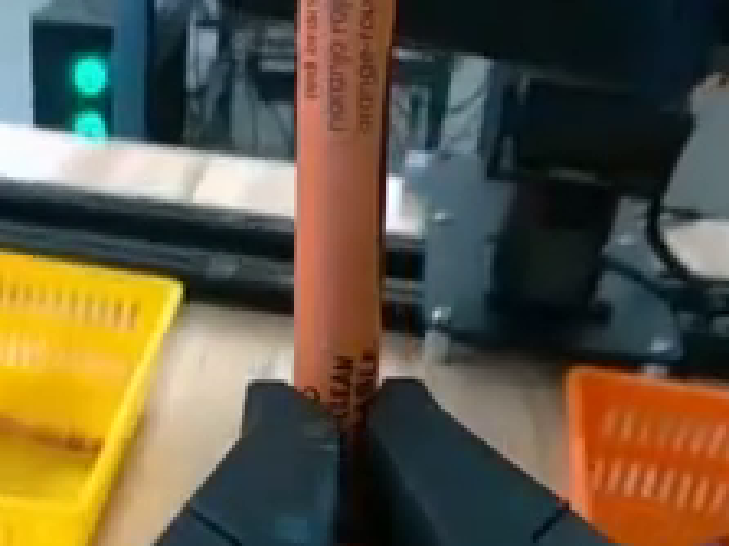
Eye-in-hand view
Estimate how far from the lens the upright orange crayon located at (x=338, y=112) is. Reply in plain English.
The z-distance from the camera to the upright orange crayon located at (x=338, y=112) is 90 mm.
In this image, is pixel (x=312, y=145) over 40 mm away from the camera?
yes
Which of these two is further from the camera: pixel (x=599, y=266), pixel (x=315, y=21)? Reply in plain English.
Given pixel (x=599, y=266) and pixel (x=315, y=21), the farther one from the lens is pixel (x=599, y=266).
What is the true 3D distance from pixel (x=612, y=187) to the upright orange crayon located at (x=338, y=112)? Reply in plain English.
Pixel (x=612, y=187) and the upright orange crayon located at (x=338, y=112) are 448 mm apart.
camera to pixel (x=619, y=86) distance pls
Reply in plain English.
From the viewpoint of this photo, pixel (x=619, y=86) is 196 mm away.
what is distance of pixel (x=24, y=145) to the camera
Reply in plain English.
Seen from the camera, pixel (x=24, y=145) lies at a depth of 684 mm.
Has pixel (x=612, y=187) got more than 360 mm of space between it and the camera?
yes
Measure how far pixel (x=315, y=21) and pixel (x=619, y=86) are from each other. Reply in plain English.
Pixel (x=619, y=86) lies at a distance from pixel (x=315, y=21) of about 119 mm.
